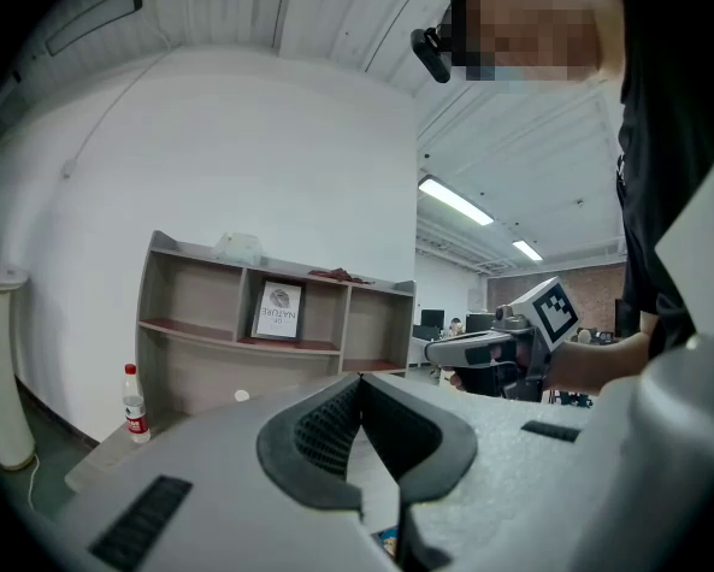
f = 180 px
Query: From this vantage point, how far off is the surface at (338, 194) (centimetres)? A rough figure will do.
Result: 70 centimetres
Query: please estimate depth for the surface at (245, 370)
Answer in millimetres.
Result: 524 millimetres
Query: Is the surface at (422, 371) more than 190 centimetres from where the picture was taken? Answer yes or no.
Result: yes
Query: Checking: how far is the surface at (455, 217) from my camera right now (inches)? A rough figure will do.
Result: 107 inches
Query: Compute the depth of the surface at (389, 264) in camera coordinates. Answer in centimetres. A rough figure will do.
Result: 77 centimetres
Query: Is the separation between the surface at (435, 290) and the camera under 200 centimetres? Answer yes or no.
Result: no
